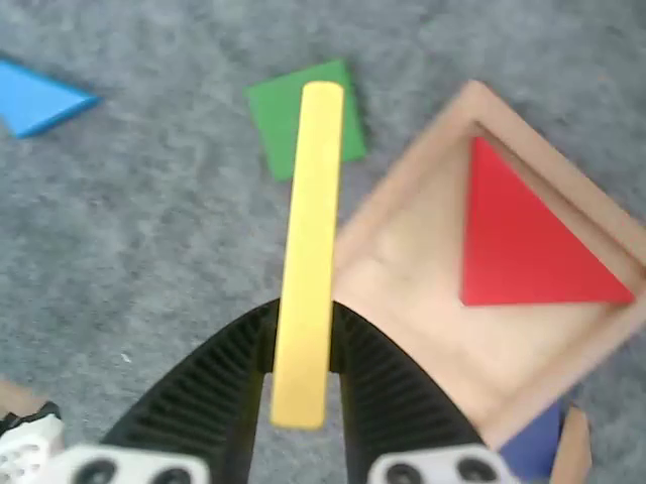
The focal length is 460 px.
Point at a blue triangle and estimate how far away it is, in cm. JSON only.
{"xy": [40, 101], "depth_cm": 17.4}
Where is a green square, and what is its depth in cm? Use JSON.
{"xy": [278, 121], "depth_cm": 17.4}
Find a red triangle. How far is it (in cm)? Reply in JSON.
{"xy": [535, 253], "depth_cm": 19.0}
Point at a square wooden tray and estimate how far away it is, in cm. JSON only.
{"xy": [404, 253], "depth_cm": 19.6}
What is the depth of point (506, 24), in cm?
17.0
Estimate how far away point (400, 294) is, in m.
0.202
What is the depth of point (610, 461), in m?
0.232
